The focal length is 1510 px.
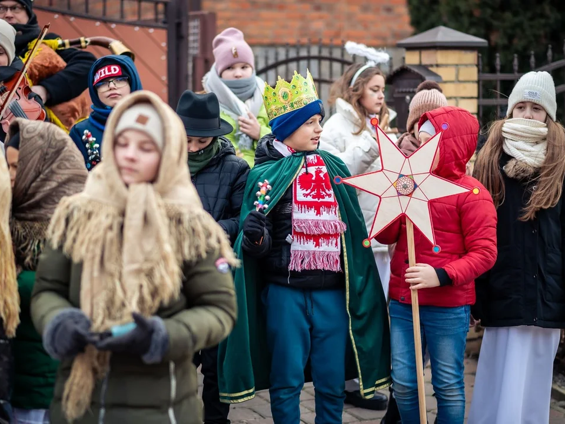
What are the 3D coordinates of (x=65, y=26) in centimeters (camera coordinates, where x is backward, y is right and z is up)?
(-1233, -177, 151)

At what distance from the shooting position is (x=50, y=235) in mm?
4791

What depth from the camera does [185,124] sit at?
768 centimetres

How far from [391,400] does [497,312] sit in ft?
2.78

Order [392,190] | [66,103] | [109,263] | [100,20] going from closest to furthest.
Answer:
[109,263], [392,190], [66,103], [100,20]

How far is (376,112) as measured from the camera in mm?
10269

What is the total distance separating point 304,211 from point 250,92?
297 cm

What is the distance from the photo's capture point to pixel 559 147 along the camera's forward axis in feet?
25.7

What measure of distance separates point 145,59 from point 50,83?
423cm

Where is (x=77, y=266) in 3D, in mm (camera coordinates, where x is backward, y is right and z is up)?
(-4740, -643, -171)

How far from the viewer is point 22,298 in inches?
215

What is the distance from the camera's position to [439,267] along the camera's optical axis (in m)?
7.16

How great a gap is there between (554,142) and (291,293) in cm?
165

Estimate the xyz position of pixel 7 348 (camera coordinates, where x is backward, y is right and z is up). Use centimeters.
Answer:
(-523, -95, -47)

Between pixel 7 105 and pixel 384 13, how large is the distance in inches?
663

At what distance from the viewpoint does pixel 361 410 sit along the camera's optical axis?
9.29m

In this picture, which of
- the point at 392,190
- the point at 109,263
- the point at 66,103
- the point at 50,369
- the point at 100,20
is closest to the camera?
the point at 109,263

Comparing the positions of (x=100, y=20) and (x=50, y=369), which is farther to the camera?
(x=100, y=20)

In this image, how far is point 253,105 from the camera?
1008cm

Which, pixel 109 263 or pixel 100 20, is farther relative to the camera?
pixel 100 20

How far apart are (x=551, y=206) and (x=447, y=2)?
12.5m

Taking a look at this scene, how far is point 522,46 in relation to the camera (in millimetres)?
19221

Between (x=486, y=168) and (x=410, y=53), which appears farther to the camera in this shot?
(x=410, y=53)
